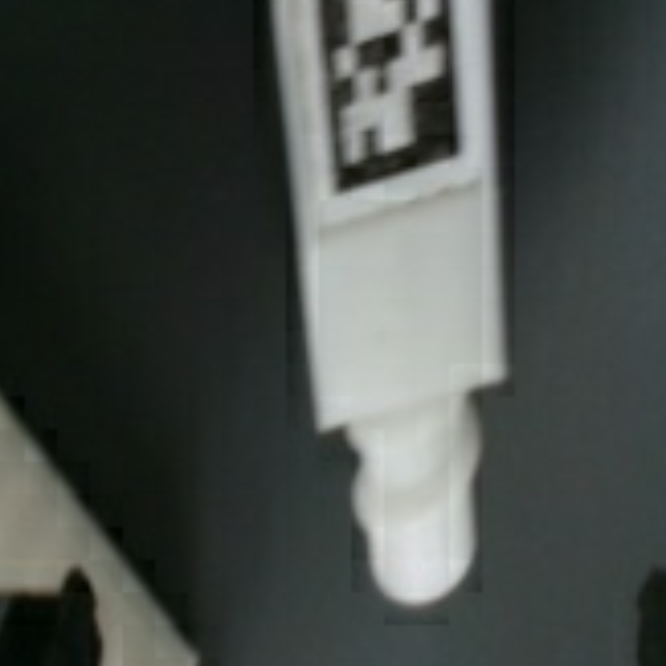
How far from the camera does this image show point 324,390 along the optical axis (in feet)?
0.34

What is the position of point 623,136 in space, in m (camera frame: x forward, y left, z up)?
(0.125, -0.056, 0.021)

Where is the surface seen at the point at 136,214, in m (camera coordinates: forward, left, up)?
(0.131, 0.040, 0.014)

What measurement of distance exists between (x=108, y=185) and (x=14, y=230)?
0.068 feet

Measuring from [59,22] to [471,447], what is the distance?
0.291 ft

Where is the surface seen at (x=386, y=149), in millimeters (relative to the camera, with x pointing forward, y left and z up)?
(98, -8, 16)

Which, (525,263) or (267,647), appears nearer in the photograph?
(525,263)

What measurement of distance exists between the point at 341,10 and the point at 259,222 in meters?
0.04

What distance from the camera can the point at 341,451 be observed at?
0.467 ft

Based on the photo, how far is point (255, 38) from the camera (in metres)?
0.12

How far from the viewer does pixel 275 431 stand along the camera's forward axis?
0.464 ft

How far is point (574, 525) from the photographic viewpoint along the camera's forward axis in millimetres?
145

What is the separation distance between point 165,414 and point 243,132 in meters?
0.04

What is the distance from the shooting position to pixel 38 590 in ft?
0.42

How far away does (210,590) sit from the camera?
151 mm

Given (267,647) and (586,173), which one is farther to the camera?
(267,647)

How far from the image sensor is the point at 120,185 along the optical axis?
0.13m

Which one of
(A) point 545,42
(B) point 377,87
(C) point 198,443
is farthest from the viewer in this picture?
(C) point 198,443

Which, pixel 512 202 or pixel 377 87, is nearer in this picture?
pixel 377 87

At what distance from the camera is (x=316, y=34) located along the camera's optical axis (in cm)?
9.6

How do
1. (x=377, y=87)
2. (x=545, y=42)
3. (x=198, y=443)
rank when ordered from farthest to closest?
(x=198, y=443) > (x=545, y=42) > (x=377, y=87)

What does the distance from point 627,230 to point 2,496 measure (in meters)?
0.13

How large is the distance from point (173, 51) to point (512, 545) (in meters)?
0.09
